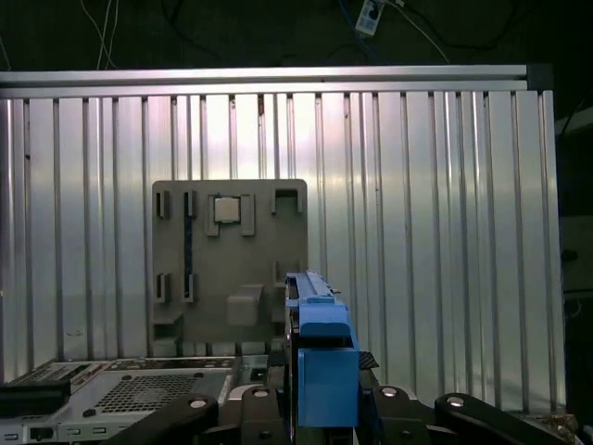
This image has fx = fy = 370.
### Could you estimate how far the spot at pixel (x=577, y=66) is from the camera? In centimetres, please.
139.3 centimetres.

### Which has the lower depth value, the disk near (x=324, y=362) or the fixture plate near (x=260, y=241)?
The disk.

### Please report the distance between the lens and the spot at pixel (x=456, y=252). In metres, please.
0.513 metres.

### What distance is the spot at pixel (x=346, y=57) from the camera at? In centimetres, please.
135.1 centimetres.

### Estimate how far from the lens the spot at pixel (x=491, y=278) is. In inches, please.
20.2 inches.

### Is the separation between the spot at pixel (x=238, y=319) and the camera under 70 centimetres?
Yes.

